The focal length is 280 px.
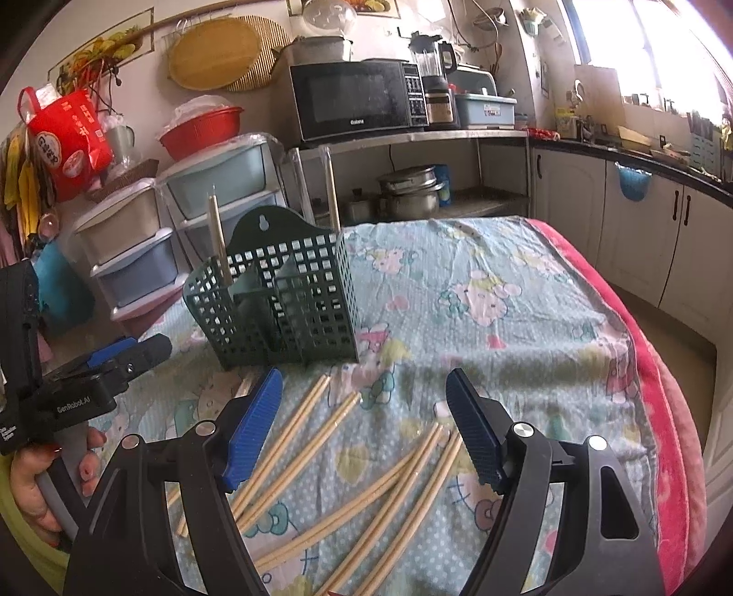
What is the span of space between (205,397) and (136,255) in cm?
65.4

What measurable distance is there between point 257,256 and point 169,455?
0.275 m

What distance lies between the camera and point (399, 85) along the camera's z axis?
746 millimetres

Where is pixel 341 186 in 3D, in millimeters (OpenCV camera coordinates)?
(-97, -503, 1162)

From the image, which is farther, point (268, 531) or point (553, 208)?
point (553, 208)

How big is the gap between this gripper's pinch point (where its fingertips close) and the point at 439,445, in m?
0.113

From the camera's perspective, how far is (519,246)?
444 millimetres

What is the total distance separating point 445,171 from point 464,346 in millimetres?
1114

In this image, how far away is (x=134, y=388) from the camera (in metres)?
0.290

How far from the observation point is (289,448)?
0.687ft

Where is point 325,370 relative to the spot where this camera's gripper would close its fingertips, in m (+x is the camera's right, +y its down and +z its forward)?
(-0.041, 0.034, 0.152)

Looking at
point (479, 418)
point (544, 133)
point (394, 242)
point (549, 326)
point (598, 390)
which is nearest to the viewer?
point (479, 418)

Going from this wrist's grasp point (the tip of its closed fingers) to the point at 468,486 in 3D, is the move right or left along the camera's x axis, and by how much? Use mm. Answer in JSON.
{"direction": "right", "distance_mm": 72}

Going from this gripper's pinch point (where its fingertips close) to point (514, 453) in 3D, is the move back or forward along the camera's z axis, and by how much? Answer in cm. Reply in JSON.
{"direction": "back", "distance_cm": 6.5}

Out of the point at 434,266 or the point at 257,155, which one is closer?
the point at 434,266

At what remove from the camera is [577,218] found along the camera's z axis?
104.0 centimetres

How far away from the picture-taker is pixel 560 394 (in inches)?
7.68

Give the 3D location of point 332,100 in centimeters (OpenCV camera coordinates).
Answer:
(-9.5, -60.4, 68.5)

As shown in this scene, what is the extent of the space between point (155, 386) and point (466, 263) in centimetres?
49.7

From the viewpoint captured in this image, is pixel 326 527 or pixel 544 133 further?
pixel 544 133

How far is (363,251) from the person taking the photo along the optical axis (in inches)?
20.79

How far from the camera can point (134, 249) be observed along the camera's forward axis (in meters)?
0.622

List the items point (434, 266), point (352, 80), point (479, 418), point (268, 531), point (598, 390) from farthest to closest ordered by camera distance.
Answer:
point (352, 80), point (434, 266), point (598, 390), point (268, 531), point (479, 418)

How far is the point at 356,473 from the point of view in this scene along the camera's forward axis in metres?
0.184

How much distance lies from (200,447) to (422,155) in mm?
1494

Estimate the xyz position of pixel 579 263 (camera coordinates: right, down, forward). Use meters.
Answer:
(0.354, -0.063, 0.359)

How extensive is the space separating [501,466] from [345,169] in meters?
1.255
